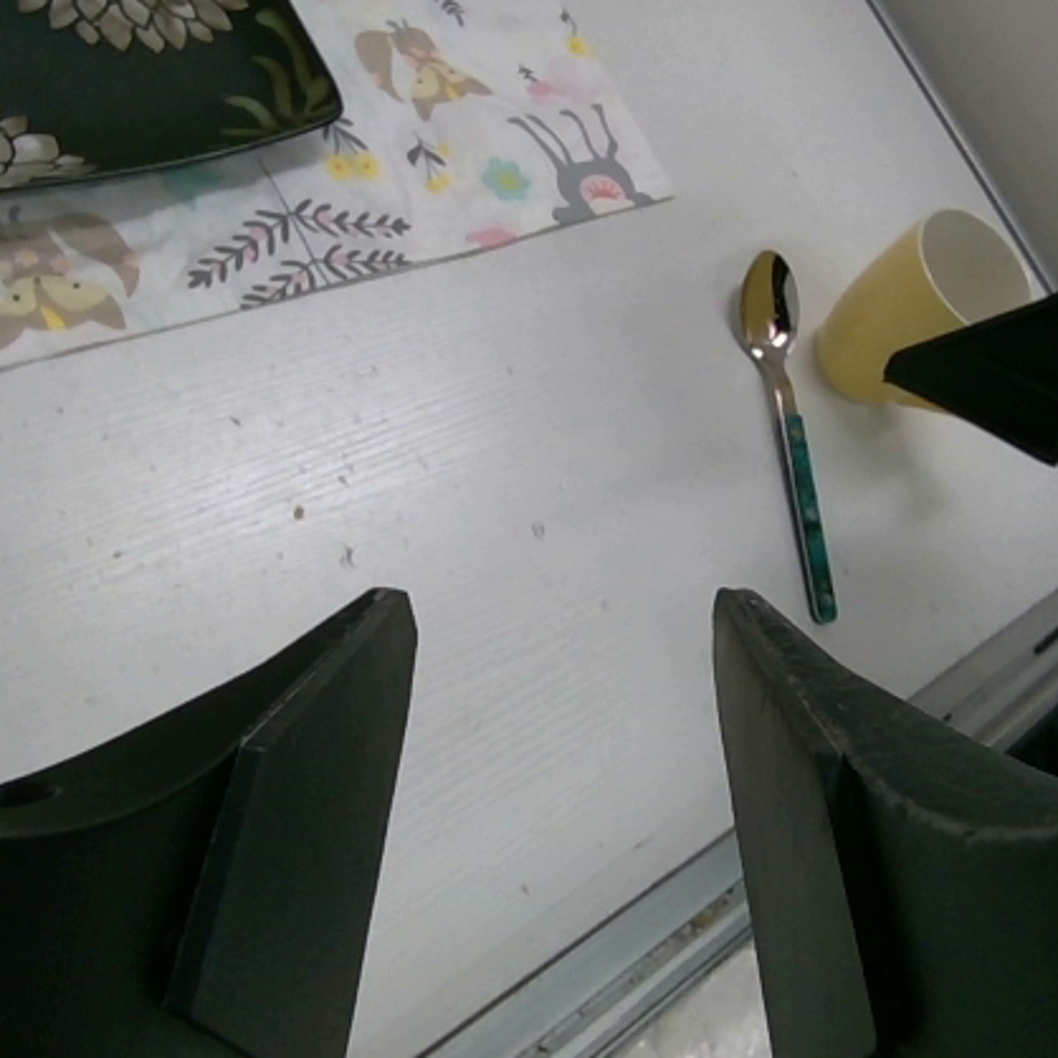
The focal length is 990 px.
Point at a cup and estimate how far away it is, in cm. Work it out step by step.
Location: (952, 274)
Edge pixels: (849, 397), (993, 230)
Size in the image = sqrt((993 - 849)**2 + (397 - 230)**2) = 221 px
Real size ~ 11.7 cm
Distance from the camera = focal length * real size / size in the image = 990 * 11.7 / 221 = 52.4 cm
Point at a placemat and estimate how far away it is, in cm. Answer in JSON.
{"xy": [484, 130], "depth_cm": 52.6}
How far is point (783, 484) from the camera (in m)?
0.54
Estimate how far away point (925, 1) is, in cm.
78.0
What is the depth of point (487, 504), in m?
0.45
